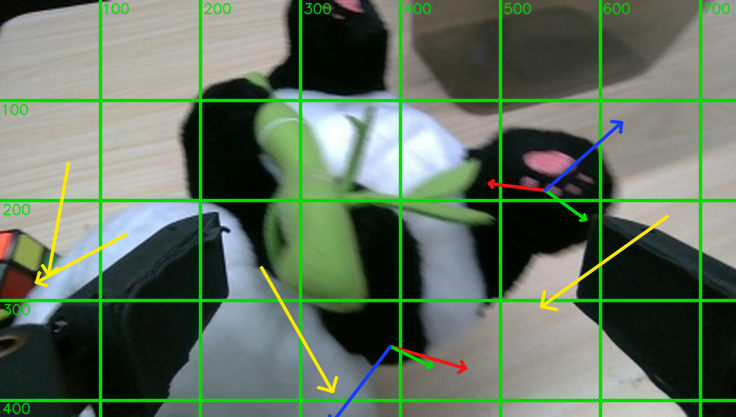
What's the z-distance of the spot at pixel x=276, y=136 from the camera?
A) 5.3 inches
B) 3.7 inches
A
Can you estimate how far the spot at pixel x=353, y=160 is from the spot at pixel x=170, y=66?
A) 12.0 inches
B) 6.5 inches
A
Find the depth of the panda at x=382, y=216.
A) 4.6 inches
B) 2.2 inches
A
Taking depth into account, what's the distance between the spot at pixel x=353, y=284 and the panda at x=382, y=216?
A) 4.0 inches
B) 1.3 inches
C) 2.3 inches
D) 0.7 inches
B
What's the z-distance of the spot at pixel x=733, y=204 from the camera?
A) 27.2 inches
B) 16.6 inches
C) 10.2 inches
C
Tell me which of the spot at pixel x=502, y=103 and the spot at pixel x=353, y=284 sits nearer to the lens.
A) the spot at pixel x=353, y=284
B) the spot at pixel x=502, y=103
A
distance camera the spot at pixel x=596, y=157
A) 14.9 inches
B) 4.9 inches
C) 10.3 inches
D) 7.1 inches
B
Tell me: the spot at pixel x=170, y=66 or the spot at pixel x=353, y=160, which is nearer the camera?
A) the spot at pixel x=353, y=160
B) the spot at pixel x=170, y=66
A
